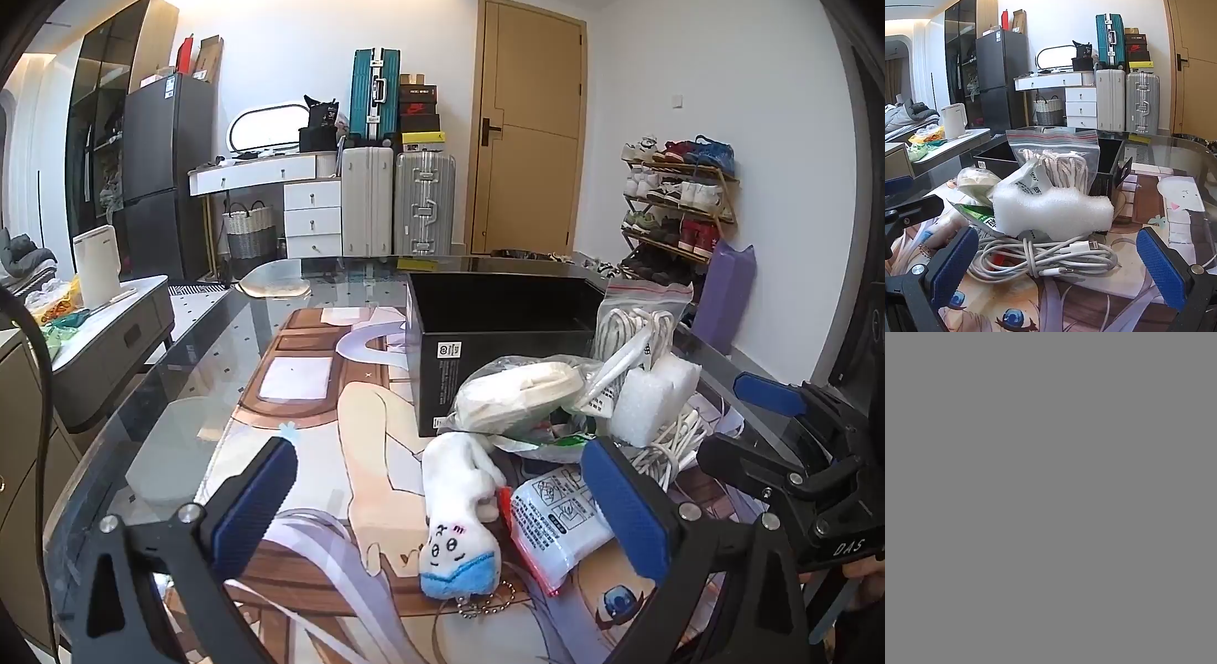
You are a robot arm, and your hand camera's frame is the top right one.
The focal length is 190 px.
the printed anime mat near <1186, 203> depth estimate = 0.8 ft
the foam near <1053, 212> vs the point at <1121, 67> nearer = the foam near <1053, 212>
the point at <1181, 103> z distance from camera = 6.4 ft
